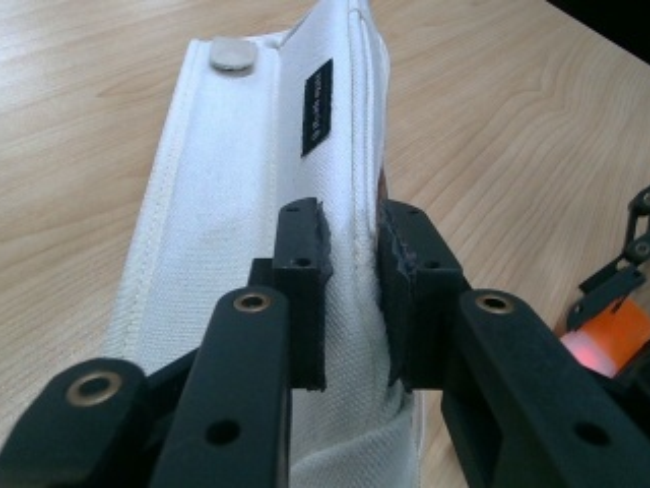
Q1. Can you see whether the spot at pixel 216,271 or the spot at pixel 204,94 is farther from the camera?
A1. spot at pixel 204,94

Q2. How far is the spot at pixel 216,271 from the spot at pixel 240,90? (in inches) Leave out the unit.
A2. 4.3

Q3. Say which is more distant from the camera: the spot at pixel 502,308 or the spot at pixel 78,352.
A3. spot at pixel 78,352

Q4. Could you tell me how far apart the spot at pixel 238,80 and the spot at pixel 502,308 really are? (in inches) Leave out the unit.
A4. 8.2

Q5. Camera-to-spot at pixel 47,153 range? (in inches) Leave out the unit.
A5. 8.1

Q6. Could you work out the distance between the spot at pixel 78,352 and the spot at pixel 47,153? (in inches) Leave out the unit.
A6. 4.0

